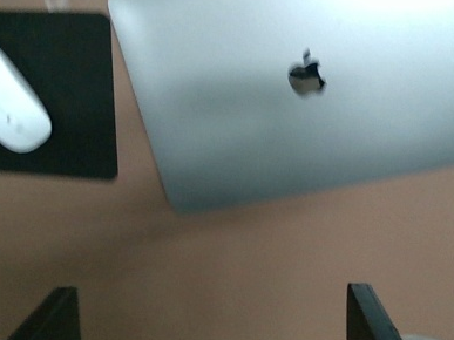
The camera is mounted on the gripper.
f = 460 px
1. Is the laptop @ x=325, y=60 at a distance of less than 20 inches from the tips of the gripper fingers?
yes
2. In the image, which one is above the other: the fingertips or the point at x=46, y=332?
the fingertips
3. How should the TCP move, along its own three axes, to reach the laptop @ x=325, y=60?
3.1 inches right / 3.8 inches up / 8.9 inches forward
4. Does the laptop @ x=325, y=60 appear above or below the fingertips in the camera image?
above
